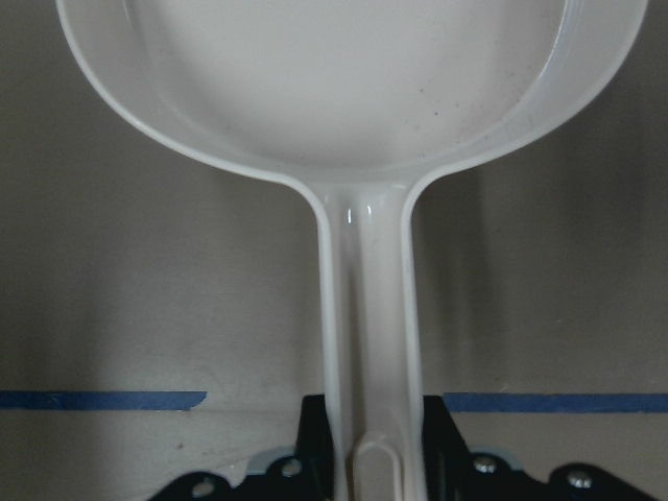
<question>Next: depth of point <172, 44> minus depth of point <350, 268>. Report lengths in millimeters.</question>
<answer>66</answer>
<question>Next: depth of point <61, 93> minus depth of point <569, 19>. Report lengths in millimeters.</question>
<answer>100</answer>
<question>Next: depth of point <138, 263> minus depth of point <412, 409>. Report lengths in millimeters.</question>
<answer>165</answer>
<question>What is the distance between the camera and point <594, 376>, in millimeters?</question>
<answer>306</answer>
